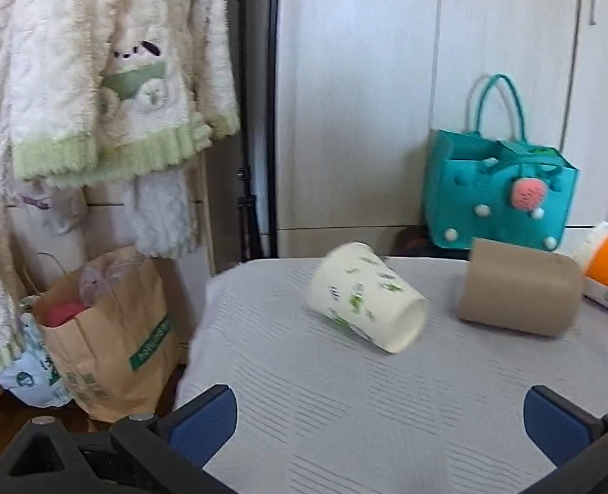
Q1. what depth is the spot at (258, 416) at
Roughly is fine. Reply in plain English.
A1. The spot at (258, 416) sits about 0.29m away.

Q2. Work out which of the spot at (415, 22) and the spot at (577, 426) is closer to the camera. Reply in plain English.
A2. Should be the spot at (577, 426).

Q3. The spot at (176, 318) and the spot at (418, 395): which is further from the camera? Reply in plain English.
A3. the spot at (176, 318)

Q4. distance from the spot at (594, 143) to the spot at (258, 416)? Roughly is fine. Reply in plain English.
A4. About 1.09m, straight-line.

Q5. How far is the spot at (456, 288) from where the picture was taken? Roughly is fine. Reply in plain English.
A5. Approximately 0.43m.

